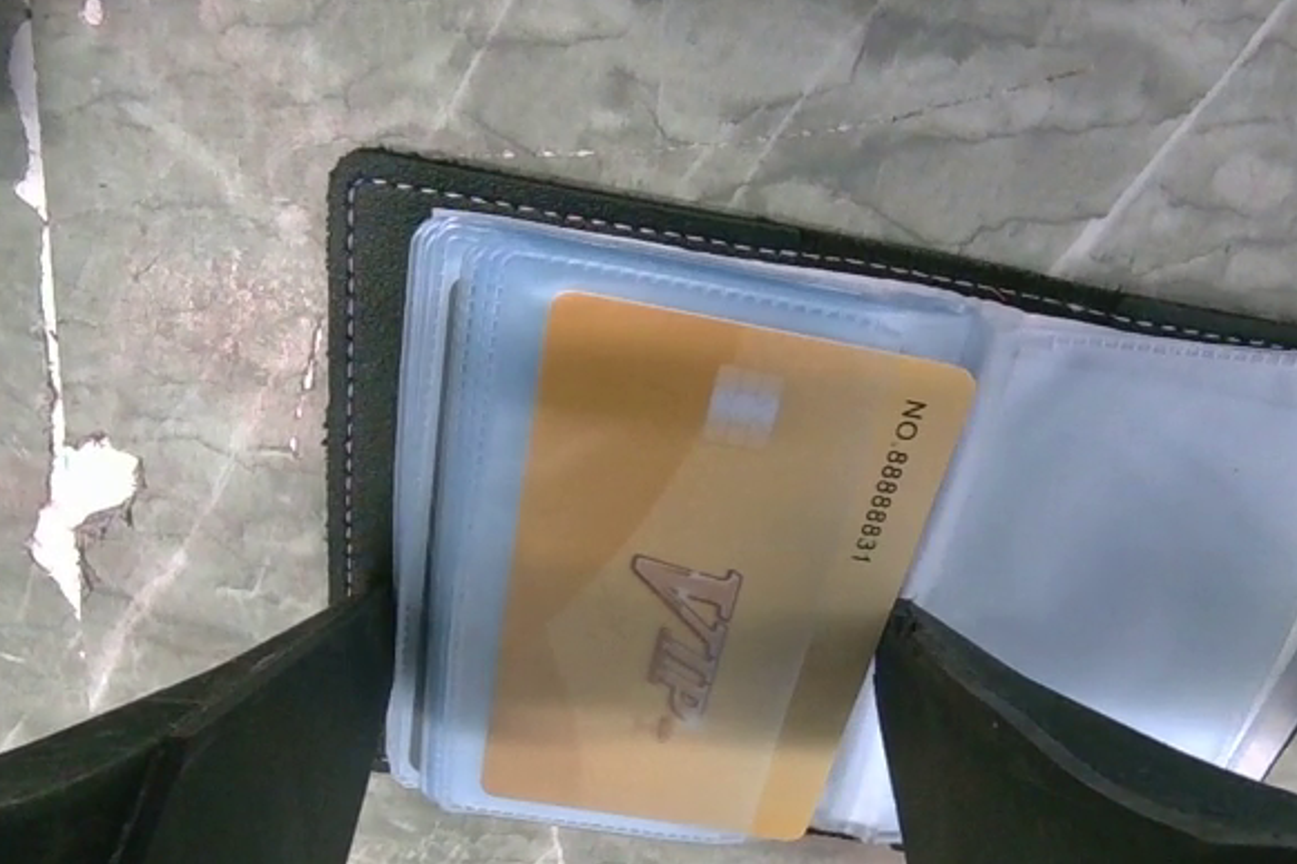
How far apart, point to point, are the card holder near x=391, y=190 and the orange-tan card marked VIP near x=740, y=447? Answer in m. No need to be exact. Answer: 0.05 metres
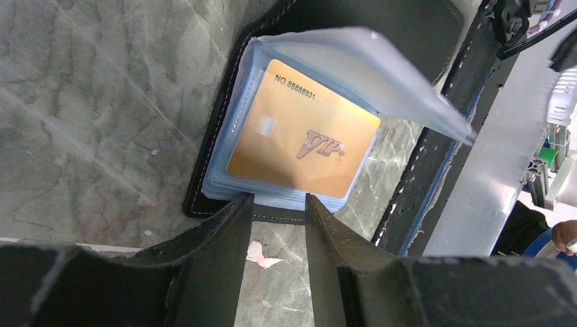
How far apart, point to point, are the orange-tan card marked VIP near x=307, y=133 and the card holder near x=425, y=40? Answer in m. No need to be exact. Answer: 0.14 metres
